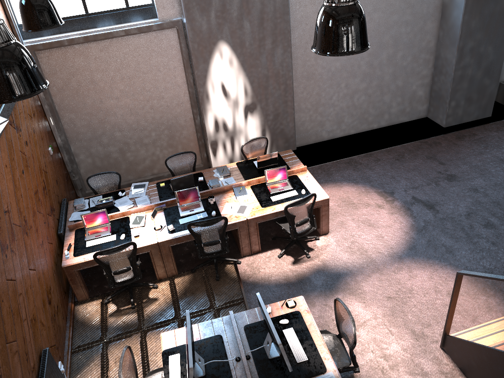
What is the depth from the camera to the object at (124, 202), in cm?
734.2
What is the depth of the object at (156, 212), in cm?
700.1
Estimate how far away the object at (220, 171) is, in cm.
785.6
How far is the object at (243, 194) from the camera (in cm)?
720.1
